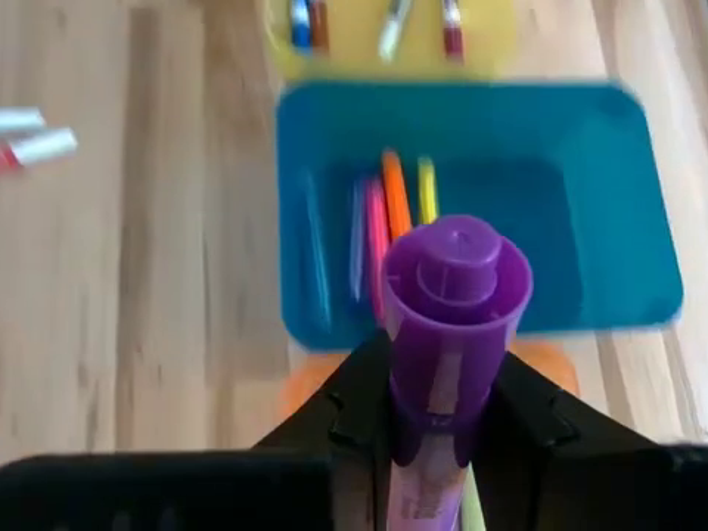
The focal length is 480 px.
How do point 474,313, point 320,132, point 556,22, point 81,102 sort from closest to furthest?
point 474,313 < point 320,132 < point 81,102 < point 556,22

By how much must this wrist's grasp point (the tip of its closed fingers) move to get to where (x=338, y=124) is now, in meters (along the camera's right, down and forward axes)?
(-0.025, -0.091, 0.141)

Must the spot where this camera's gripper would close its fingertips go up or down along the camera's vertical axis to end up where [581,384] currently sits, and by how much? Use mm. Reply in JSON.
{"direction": "down", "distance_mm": 50}

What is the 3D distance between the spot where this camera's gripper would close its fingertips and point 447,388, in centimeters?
3.8

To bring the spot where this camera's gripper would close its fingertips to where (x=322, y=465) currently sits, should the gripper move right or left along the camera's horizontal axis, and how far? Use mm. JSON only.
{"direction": "left", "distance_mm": 20}

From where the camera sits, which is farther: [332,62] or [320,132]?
[332,62]

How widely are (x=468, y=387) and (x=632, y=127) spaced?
0.230 m

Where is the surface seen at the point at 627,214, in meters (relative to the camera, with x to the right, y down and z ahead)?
(0.146, -0.027, 0.244)

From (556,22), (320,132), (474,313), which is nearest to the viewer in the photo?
(474,313)

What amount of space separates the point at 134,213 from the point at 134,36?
115 millimetres

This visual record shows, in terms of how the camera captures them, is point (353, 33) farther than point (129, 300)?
Yes

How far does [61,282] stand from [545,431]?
271mm

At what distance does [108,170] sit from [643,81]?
352 millimetres

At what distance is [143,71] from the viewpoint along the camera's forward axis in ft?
0.967

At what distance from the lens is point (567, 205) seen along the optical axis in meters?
0.291

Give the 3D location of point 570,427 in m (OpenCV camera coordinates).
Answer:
(0.029, 0.021, 0.061)

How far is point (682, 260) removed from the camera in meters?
0.289

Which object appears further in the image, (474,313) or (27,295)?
(27,295)

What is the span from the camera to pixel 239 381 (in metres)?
0.256

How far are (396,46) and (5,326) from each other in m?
0.272

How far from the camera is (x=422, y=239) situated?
0.066m

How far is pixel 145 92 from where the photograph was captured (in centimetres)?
29.2

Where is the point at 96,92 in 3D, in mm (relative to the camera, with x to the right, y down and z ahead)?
(-150, -102, 290)

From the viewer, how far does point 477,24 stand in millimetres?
310

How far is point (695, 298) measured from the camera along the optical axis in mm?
283

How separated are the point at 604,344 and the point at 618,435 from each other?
244mm

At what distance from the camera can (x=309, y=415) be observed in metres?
0.067
